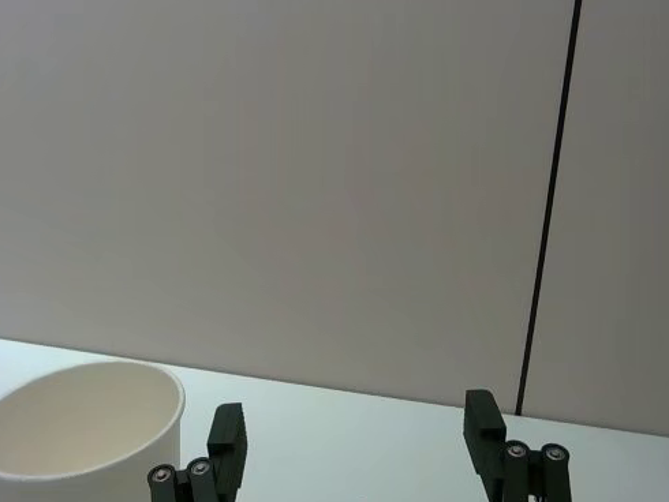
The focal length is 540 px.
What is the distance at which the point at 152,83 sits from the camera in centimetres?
41.3

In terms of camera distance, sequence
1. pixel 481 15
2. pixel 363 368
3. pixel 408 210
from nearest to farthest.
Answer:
pixel 481 15, pixel 408 210, pixel 363 368

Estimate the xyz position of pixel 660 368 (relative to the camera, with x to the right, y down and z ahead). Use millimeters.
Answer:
(235, 85, 381)

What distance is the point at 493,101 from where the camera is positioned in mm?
351

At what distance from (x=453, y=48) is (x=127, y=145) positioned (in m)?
0.265

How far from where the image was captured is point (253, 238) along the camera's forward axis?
0.436 metres

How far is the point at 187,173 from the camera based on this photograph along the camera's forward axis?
432 millimetres

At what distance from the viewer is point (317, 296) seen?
438 mm

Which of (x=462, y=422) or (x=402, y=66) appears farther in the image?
(x=462, y=422)

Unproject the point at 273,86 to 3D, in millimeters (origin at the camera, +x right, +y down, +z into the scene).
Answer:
(-44, -118, 388)

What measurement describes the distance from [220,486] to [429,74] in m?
0.295

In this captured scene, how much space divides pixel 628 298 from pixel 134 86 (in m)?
0.397

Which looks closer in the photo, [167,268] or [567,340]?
[567,340]

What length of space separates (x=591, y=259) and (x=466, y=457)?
16.8 centimetres

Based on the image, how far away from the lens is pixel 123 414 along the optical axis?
28.6 centimetres

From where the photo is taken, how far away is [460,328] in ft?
1.357

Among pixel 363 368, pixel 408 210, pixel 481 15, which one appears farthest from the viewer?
pixel 363 368

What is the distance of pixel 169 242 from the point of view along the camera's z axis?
1.504ft

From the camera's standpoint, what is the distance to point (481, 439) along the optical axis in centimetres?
14.9

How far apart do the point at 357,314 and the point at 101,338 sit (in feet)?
0.843

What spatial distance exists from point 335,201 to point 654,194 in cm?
21.5

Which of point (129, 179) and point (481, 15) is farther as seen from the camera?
point (129, 179)

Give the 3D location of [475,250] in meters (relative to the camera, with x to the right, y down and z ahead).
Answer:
(0.103, 0.000, 0.389)
